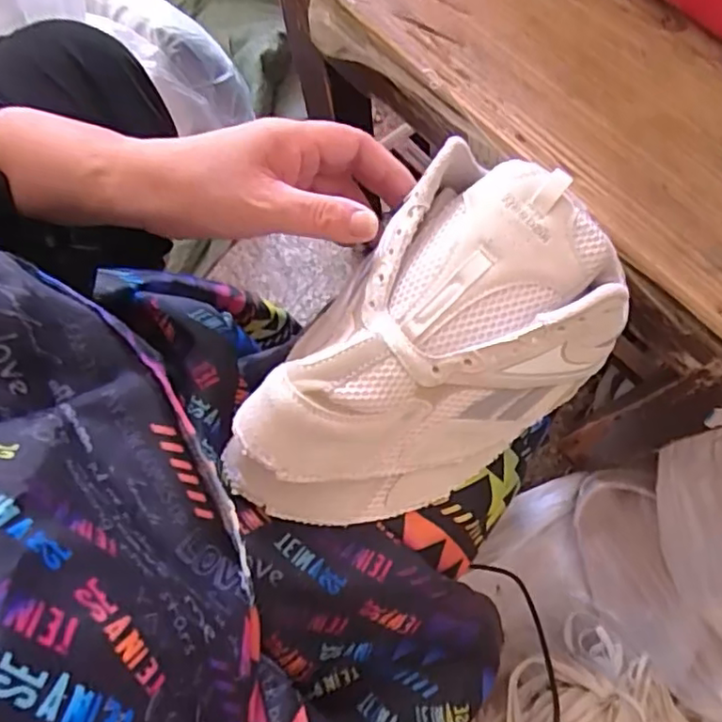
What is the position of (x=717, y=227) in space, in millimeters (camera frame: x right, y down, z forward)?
(203, -76, 330)

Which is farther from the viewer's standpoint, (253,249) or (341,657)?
(253,249)

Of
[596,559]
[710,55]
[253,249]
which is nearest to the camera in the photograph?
[710,55]

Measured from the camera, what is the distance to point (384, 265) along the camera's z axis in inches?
12.62

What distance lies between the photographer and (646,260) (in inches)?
13.14

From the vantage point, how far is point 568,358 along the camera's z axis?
307 millimetres

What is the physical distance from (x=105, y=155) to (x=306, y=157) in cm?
9.6

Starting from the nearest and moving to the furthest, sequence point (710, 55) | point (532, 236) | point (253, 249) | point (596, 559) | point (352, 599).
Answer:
point (532, 236), point (352, 599), point (710, 55), point (596, 559), point (253, 249)

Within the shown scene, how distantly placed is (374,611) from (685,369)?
0.239 m

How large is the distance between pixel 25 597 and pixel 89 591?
21 mm

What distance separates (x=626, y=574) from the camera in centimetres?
64.2

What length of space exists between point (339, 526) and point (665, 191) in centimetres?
26.5

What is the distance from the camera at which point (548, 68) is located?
1.195ft

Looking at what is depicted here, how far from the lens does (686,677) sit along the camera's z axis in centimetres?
58.4

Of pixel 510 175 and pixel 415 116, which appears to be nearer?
pixel 510 175

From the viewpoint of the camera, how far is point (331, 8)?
395mm

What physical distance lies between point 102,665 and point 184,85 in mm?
706

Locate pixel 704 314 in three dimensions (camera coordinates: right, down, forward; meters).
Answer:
(0.189, -0.026, 0.321)

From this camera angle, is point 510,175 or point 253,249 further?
point 253,249

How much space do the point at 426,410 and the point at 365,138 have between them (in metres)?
0.154

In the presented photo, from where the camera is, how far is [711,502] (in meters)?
0.485

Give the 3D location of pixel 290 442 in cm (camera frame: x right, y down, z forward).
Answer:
(-3.1, 3.8, 29.6)

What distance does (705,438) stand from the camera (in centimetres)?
48.5
